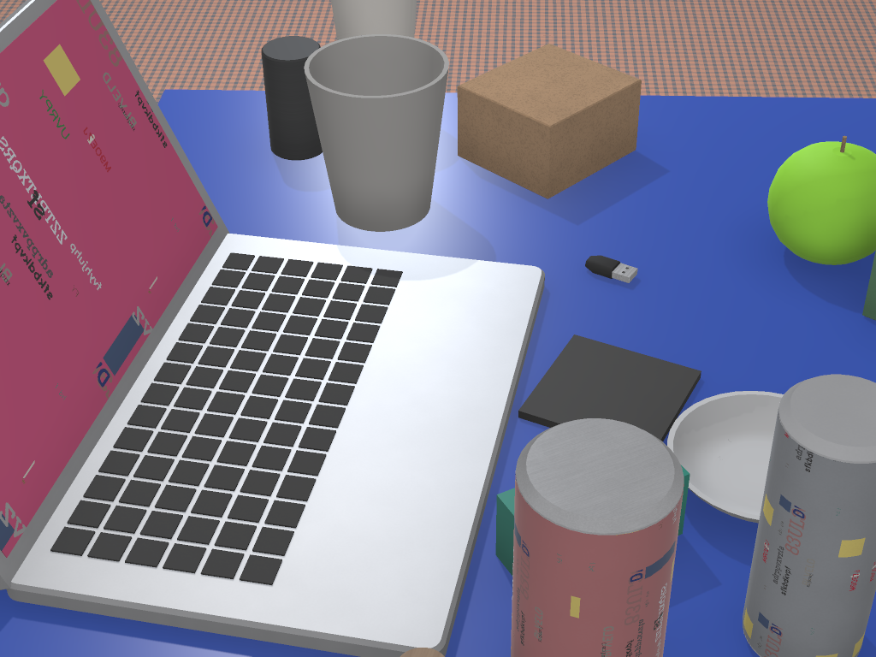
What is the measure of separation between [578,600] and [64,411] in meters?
0.302

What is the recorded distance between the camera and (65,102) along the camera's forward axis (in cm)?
75.9

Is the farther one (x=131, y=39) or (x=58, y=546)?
(x=131, y=39)

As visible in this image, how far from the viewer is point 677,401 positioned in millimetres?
756

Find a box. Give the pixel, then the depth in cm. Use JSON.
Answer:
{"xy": [547, 119], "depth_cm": 91.2}

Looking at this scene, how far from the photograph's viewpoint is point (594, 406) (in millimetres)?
754

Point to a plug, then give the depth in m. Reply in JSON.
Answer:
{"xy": [611, 269], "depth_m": 0.855}

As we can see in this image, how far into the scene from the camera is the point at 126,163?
0.800m

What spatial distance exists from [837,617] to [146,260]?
1.415 ft

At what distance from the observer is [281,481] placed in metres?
0.699

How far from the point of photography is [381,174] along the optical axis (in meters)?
0.876

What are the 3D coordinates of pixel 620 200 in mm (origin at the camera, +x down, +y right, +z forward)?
(-87, 124, 936)

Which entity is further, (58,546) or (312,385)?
(312,385)

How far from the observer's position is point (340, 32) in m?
0.986

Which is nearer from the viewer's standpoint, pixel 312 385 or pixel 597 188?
pixel 312 385

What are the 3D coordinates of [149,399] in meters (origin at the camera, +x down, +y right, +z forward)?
(0.038, -0.157, 0.752)

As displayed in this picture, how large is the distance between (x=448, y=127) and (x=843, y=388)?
519 millimetres

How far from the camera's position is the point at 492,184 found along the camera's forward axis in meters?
0.956

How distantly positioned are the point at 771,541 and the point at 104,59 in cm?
47.0
